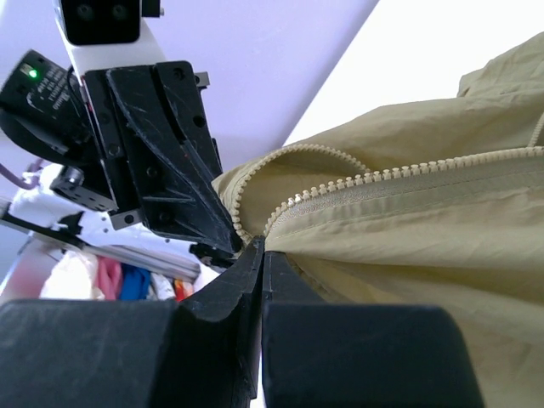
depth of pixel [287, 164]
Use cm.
16.5 centimetres
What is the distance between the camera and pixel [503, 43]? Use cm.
38.7 centimetres
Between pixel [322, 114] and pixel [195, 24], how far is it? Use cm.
30.0 centimetres
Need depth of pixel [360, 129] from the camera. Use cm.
20.1 centimetres
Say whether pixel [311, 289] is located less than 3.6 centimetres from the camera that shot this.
No
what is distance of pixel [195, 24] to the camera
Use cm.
63.1 centimetres
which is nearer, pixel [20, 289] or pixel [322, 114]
Pixel [322, 114]
